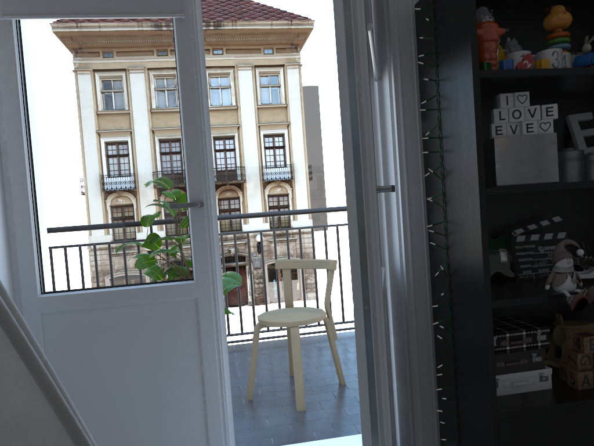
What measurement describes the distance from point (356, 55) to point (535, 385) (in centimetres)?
107

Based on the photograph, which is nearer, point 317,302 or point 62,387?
point 62,387

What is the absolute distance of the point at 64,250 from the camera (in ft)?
5.54

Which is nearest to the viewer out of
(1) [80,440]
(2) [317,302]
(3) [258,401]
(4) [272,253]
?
(1) [80,440]

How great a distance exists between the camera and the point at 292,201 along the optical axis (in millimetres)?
24359

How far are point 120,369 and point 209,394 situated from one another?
1.01 ft

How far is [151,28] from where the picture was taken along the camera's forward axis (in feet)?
5.61

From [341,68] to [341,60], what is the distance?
0.8 inches

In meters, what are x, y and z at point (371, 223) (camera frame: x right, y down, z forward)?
(0.18, -0.01, 1.26)

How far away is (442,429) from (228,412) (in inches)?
28.9

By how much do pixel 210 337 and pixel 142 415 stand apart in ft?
1.13

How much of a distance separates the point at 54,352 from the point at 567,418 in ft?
5.14

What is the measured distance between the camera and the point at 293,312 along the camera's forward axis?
289 centimetres

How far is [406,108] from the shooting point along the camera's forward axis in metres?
1.69

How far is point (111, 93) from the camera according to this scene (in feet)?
5.57

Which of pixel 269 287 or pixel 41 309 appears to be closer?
pixel 41 309

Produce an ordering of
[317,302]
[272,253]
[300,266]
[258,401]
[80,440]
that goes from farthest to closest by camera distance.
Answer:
[272,253]
[317,302]
[300,266]
[258,401]
[80,440]

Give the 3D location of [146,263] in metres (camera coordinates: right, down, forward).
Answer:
(-0.51, 0.12, 1.73)

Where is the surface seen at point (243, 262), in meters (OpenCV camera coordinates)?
(-2.47, 1.65, 23.94)

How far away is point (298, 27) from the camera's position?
77.1ft

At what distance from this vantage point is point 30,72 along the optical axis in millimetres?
1654

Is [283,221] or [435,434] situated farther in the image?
[283,221]

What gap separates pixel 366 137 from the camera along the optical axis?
4.10 ft
